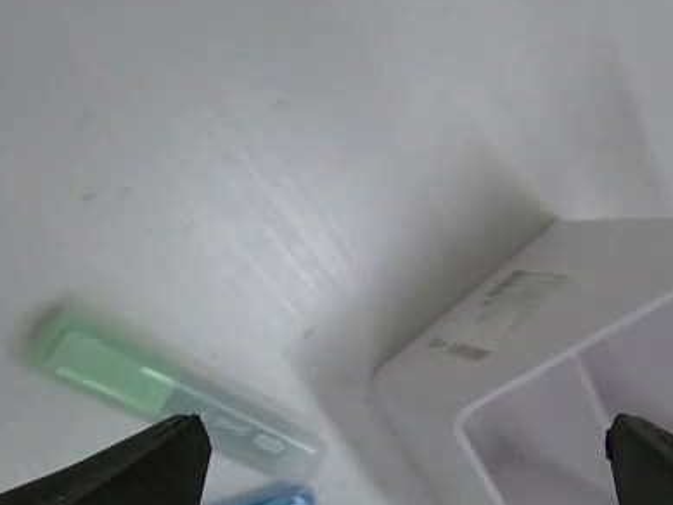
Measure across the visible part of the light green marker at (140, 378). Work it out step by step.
Real size ≈ 12.5 cm
Opposite edges: (33, 329), (321, 460)
Size in pixels = √((321 - 33)² + (460 - 329)²) = 316 px
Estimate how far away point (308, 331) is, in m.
0.287
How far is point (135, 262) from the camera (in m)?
0.243
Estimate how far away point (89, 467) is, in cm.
10.6
